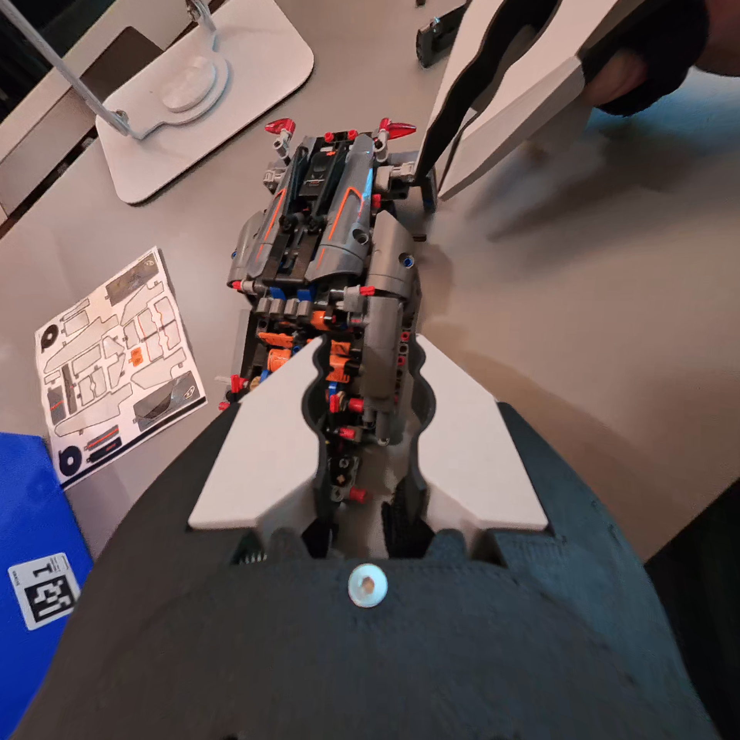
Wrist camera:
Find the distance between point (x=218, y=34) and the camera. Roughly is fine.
about 32cm
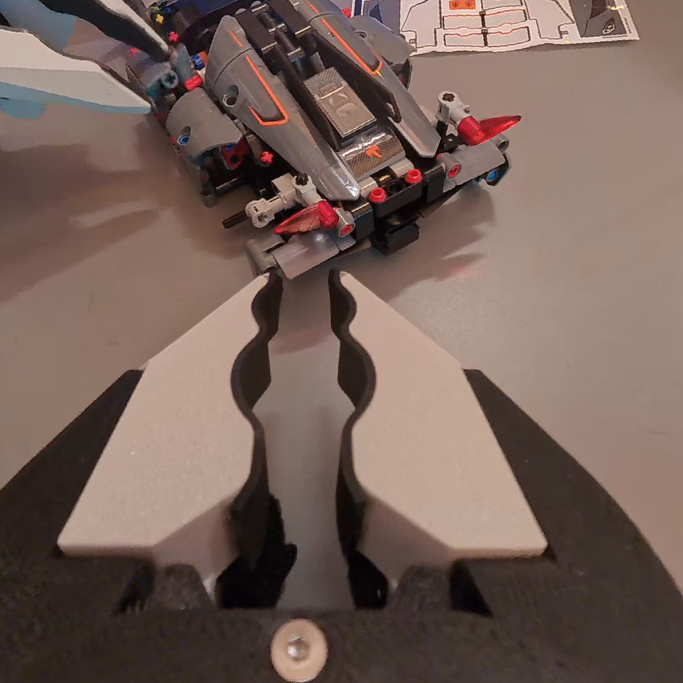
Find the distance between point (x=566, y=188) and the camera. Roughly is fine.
about 23cm
